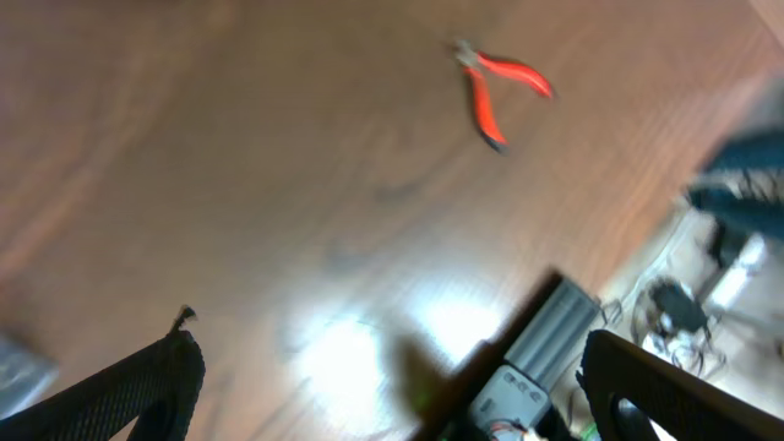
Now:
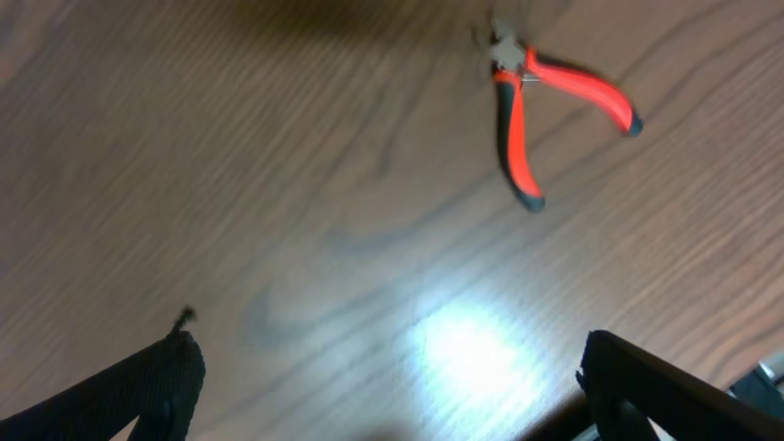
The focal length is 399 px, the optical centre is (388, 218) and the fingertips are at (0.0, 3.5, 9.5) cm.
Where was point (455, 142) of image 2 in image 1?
[444, 117]
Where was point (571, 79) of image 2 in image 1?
[509, 68]
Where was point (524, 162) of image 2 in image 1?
[492, 120]
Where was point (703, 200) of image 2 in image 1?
[597, 132]
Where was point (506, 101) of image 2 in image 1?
[472, 84]
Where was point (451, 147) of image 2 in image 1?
[442, 120]
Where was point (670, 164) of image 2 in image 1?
[575, 113]
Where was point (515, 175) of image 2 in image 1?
[485, 131]
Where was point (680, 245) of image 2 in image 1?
[590, 162]
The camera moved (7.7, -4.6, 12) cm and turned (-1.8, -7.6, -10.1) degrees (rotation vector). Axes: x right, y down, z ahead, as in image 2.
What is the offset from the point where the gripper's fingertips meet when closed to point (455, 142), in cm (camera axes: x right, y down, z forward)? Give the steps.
Match in image 1: (444, 117)
Lens distortion: small
Without the rotation = (444, 117) rotated by (1.8, 7.6, 10.1) degrees = (519, 117)
Parallax in x = 519 - 455 = 64 px
Pixels from centre = 519 - 388 = 131 px
Depth = (focal length * move right - pixels from centre * move ahead) / parallax = (399 * 7.7 - 131 * 12) / 64 = (3072.3 - 1572) / 64 = 1500.3 / 64 = 23.4 cm
Right of the camera = (x - centre x) * depth / focal length = (455 - 388) * 23.4 / 399 = 3.9 cm
Down from the camera = (y - centre y) * depth / focal length = (142 - 218) * 23.4 / 399 = -4.5 cm
From the fingertips = (right, down, depth) - fingertips = (3.9, -4.5, 23.4) - (0.0, 3.5, 9.5) = (3.9, -8.0, 13.9) cm
If I closed now, would that point be between the fingertips? no
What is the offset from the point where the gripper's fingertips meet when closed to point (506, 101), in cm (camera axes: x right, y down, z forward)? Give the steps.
Match in image 1: (472, 84)
Lens distortion: small
Without the rotation = (472, 84) rotated by (1.8, 7.6, 10.1) degrees = (555, 87)
Parallax in x = 555 - 506 = 49 px
Pixels from centre = 555 - 388 = 167 px
Depth = (focal length * move right - pixels from centre * move ahead) / parallax = (399 * 7.7 - 167 * 12) / 49 = (3072.3 - 2004) / 49 = 1068.3 / 49 = 21.8 cm
Right of the camera = (x - centre x) * depth / focal length = (506 - 388) * 21.8 / 399 = 6.4 cm
Down from the camera = (y - centre y) * depth / focal length = (101 - 218) * 21.8 / 399 = -6.4 cm
From the fingertips = (right, down, depth) - fingertips = (6.4, -6.4, 21.8) - (0.0, 3.5, 9.5) = (6.4, -9.9, 12.3) cm
If I closed now, would that point be between the fingertips? no
